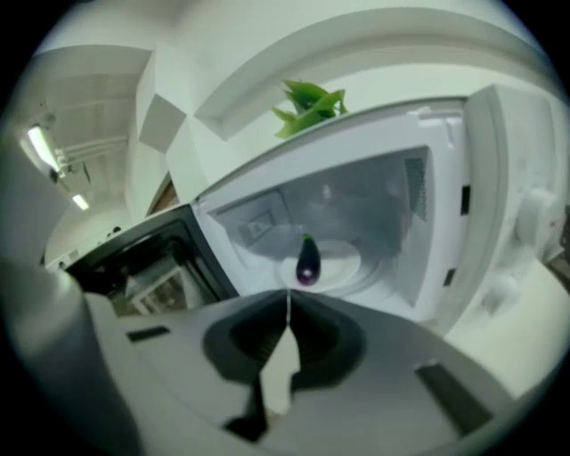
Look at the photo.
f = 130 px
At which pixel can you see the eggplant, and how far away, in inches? <307, 265>, 8.1 inches
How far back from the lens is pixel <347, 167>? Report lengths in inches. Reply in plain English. About 12.6 inches from the camera.
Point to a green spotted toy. I can't see the green spotted toy here.
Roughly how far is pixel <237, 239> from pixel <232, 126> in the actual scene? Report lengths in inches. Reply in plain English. About 26.3 inches, straight-line.
